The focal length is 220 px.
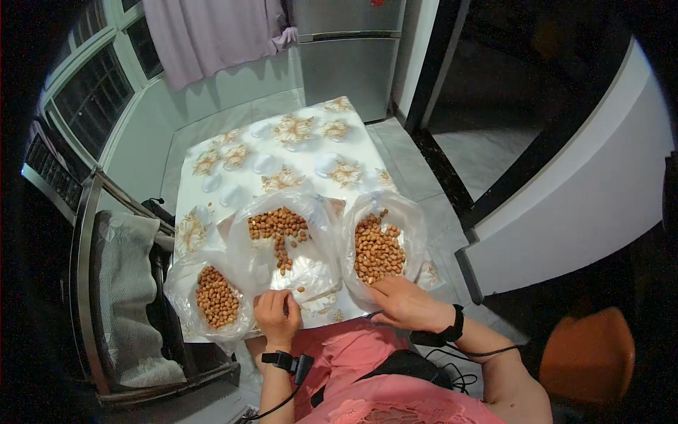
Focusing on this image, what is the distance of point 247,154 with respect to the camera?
0.564m

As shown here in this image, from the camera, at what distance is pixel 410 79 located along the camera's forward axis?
1.099 meters

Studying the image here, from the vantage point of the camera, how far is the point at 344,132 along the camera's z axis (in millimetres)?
609

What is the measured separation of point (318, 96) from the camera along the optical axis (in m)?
1.132

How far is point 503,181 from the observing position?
788mm

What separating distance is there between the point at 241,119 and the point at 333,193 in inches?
58.83

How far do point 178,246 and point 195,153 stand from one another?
323 mm

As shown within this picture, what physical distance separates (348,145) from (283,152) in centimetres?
18.3

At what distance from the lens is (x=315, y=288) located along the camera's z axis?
0.405m

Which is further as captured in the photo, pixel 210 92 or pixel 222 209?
pixel 210 92

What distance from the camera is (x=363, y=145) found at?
58.8 cm

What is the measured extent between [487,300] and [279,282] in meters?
0.924

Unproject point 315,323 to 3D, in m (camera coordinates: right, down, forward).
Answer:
(-0.072, 0.231, 0.385)

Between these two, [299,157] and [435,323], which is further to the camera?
[299,157]

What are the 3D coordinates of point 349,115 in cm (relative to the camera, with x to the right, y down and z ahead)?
(-0.5, -29.2, 64.2)

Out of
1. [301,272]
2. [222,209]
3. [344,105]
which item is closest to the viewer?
[301,272]

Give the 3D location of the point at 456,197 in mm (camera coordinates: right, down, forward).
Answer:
(611, -57, 1149)

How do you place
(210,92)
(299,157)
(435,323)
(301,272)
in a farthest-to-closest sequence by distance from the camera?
(210,92)
(299,157)
(301,272)
(435,323)

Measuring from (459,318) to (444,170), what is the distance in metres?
1.128

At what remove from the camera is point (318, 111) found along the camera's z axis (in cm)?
64.9

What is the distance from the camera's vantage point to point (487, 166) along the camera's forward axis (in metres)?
1.253

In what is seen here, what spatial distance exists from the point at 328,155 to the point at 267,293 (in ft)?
1.240
